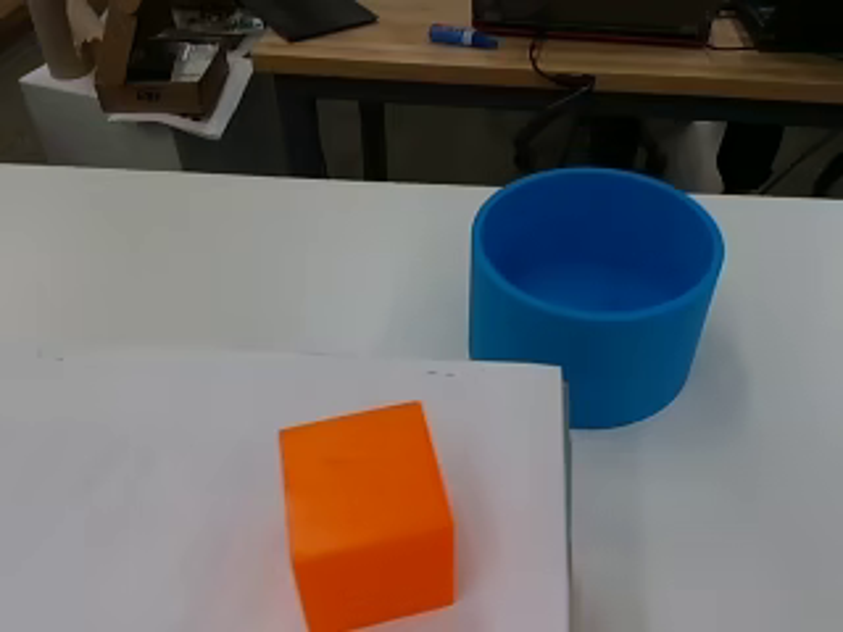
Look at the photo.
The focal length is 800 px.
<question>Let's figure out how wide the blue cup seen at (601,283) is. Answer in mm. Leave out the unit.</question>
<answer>154</answer>
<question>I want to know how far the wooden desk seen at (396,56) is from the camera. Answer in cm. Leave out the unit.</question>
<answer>122.0</answer>
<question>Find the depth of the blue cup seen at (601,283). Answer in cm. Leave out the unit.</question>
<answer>64.1</answer>
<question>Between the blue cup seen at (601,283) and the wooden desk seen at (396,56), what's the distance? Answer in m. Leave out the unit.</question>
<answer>0.711</answer>
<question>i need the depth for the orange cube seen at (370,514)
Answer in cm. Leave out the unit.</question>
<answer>24.7</answer>
